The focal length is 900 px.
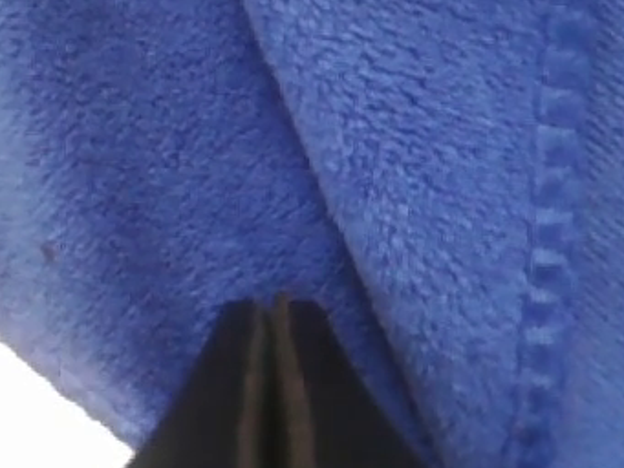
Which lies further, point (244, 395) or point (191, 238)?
point (191, 238)

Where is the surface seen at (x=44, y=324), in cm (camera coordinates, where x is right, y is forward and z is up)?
(-3.4, 11.5, -1.1)

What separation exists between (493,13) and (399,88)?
0.56 inches

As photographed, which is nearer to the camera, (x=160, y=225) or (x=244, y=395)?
(x=244, y=395)

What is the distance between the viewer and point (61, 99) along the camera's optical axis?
0.111 m

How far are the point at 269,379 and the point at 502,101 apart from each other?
0.042 m

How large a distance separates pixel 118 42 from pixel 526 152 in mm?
52

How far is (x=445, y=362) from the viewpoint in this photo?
0.366ft

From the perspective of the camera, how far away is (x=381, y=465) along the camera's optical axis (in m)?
0.082

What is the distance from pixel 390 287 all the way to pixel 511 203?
17mm

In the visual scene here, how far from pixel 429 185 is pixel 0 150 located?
54 millimetres

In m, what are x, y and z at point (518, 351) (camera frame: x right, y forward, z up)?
(0.024, 0.111, -0.014)

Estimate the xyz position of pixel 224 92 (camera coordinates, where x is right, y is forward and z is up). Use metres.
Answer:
(-0.011, 0.113, 0.018)

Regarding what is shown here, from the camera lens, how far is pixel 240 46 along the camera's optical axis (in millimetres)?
112

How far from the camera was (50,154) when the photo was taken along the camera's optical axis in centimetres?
11.2

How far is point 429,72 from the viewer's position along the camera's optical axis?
0.345 feet

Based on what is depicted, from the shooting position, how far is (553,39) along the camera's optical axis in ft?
0.345

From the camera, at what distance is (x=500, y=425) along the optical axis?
0.369ft

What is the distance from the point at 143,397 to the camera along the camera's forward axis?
0.384 feet

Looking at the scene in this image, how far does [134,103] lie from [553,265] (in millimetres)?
55
